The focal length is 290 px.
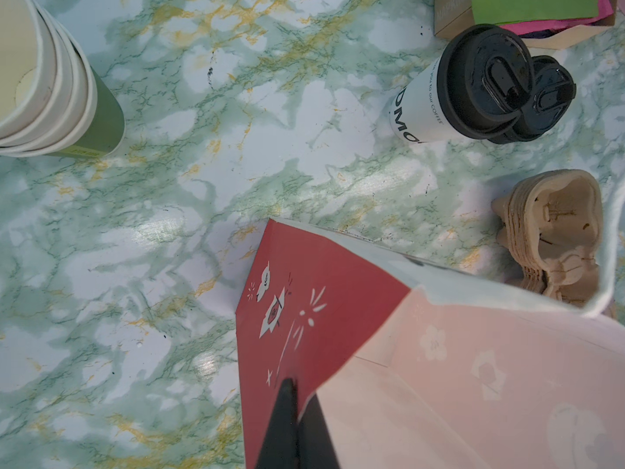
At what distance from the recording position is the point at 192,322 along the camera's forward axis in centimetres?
31.8

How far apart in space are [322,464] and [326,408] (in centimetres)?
13.2

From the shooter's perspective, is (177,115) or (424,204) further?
(424,204)

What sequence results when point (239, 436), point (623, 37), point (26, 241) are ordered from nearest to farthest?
point (26, 241), point (239, 436), point (623, 37)

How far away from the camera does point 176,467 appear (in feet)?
1.08

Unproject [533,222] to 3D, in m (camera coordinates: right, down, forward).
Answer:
(0.247, -0.013, 0.346)

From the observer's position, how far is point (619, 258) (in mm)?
491

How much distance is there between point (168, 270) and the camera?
0.30m

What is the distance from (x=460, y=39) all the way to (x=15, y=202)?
1.397 feet

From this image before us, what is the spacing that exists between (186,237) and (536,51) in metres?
0.51

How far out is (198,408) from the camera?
1.081 feet

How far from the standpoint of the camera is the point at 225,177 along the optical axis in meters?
0.31

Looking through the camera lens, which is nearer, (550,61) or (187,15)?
(187,15)

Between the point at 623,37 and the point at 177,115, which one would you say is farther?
the point at 623,37

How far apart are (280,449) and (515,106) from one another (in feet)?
0.97

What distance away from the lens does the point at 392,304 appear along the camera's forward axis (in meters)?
0.07

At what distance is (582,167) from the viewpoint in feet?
1.48

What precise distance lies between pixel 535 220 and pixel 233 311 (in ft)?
1.16

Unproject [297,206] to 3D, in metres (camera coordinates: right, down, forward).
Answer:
(-0.017, -0.032, 0.338)

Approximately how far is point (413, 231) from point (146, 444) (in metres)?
0.38

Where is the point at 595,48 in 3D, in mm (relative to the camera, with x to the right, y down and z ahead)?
(404, -250, 437)

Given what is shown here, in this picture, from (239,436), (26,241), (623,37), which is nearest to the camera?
(26,241)

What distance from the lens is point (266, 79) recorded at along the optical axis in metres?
0.31
